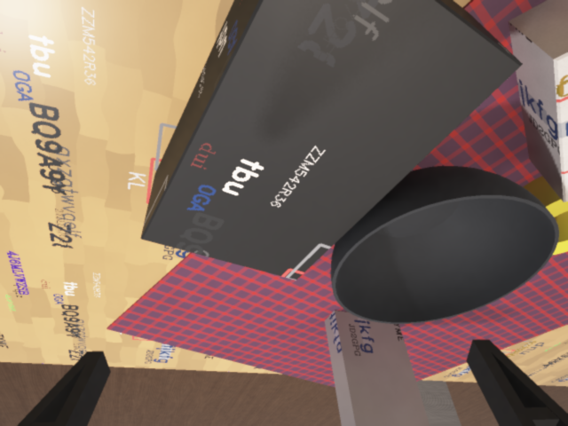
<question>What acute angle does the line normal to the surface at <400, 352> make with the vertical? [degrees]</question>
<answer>~90 degrees.</answer>
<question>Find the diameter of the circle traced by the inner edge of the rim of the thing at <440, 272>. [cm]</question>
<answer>~10.8 centimeters.</answer>
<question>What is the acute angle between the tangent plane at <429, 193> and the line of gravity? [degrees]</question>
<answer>~6 degrees.</answer>
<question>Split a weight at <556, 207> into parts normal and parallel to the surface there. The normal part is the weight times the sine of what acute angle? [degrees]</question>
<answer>~89 degrees.</answer>
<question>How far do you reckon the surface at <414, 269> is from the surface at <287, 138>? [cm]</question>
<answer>~15.6 centimeters.</answer>
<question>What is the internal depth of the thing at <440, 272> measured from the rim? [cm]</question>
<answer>~4.6 centimeters.</answer>
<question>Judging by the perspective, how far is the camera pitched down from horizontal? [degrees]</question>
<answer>~42 degrees.</answer>
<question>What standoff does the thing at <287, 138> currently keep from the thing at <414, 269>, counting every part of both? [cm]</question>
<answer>~0.4 centimeters.</answer>
